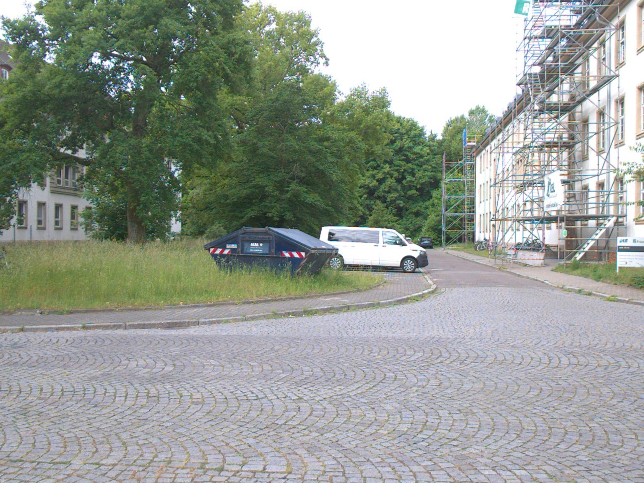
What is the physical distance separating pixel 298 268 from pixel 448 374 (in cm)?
1108

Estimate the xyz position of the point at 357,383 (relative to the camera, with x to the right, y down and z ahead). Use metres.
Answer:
(0.36, 1.38, 6.96)

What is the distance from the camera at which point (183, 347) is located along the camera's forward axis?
9.25 metres

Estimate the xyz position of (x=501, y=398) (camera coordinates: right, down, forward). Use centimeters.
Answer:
(169, 141, 646)

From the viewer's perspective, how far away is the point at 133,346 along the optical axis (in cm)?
941

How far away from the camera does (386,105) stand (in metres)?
61.1

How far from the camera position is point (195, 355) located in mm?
8692

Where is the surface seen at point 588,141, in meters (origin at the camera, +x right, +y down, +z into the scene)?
(14.42, -5.18, 37.25)

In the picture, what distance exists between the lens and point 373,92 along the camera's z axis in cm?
6031

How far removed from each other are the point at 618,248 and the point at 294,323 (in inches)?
646

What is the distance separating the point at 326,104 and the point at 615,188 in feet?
95.2

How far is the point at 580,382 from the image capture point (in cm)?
725

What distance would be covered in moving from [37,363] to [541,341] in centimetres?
678

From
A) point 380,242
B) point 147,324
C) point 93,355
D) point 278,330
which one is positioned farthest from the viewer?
point 380,242

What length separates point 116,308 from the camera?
14284mm

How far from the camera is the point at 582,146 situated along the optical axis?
38632 millimetres

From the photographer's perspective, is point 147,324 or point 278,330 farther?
point 147,324

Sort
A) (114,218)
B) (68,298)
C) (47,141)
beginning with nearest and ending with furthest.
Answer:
(68,298) → (47,141) → (114,218)

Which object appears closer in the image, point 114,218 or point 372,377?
point 372,377

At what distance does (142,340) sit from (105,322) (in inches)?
129

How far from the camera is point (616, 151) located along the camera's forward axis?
1292 inches

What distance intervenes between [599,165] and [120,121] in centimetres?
2661

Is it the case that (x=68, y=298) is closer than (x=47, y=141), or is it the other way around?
(x=68, y=298)
